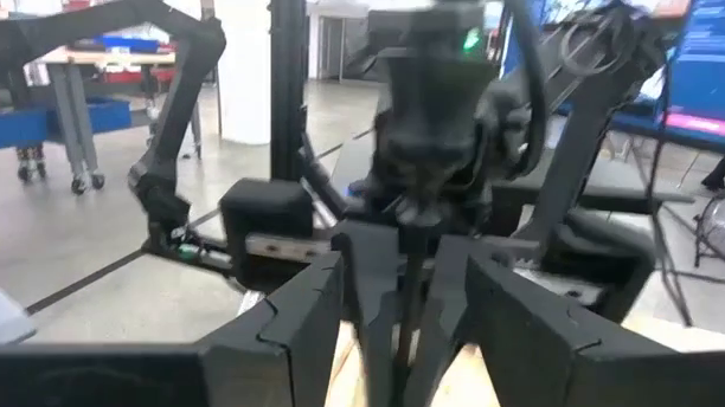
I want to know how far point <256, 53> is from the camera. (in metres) It's roughly 3.93 metres from the lens.
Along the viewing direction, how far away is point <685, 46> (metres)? Looks like 0.68 metres.
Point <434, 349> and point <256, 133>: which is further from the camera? Point <256, 133>, I'd say.
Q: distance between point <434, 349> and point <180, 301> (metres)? They're about 2.00 metres apart.
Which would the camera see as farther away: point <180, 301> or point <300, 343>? Point <180, 301> is the more distant one.
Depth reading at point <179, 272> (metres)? Close to 2.09 metres.
